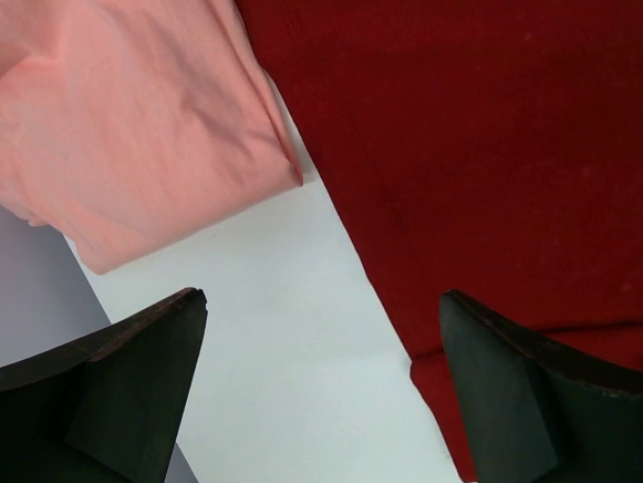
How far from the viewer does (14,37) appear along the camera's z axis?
254 mm

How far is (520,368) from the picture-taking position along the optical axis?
0.081m

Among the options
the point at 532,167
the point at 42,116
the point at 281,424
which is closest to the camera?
the point at 532,167

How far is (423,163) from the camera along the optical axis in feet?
0.732

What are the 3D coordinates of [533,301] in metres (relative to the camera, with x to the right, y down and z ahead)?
(0.111, 0.031, 0.221)

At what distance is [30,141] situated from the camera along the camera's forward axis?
0.289m

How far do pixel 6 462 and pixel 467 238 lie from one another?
207 millimetres

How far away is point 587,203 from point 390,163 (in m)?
0.097

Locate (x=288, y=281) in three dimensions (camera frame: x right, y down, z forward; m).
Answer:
(-0.022, 0.027, 0.290)

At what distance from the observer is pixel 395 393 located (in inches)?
11.16

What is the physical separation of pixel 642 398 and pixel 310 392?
0.286m

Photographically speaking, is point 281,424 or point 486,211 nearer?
point 486,211

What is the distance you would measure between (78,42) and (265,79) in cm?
11.0

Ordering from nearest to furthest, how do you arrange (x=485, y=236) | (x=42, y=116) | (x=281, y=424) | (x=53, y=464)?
(x=53, y=464) → (x=485, y=236) → (x=42, y=116) → (x=281, y=424)

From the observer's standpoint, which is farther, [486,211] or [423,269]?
[423,269]

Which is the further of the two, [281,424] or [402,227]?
[281,424]

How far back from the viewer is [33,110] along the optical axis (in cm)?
27.7

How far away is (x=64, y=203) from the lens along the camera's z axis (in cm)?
30.4

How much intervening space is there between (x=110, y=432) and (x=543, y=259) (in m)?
0.201

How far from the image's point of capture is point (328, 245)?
267 millimetres

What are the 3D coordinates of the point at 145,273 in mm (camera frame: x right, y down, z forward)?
(-139, 25, 346)

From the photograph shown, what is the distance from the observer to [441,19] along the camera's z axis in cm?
19.7

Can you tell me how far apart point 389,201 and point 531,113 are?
82 mm
